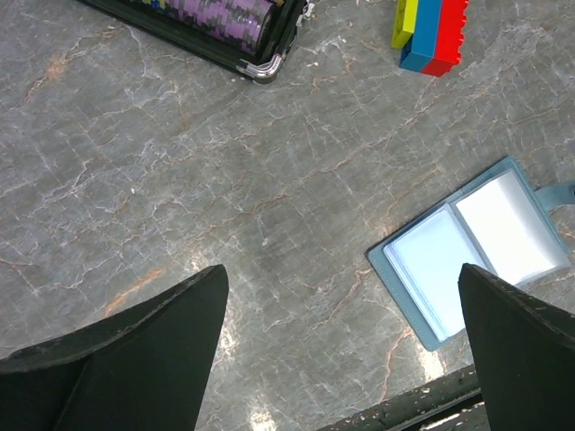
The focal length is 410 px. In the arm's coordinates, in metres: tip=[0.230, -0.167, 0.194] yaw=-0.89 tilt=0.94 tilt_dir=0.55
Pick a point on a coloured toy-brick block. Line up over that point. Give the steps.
Coloured toy-brick block: pixel (400, 34)
Going straight down, the gripper lands at: (307, 259)
Error right in the image: about 0.072 m
Error up in the image: about 0.178 m
Image right, in the arm's axes = (cos(yaw), sin(yaw)) = (cos(-0.89), sin(-0.89)) = (0.629, -0.777)
Image up, in the arm's axes = (-sin(yaw), cos(yaw)) = (0.777, 0.629)
Move = error right * image right + error up * image up = 0.072 * (0.629, -0.777) + 0.178 * (0.777, 0.629) = (0.184, 0.056) m
Target = tip + move = (0.230, -0.167) + (0.184, 0.056) = (0.414, -0.111) m
Distance to move = sqrt(0.184^2 + 0.056^2) = 0.192 m
Lined up before moving (within 0.02 m)? 0.192 >= 0.02, so no
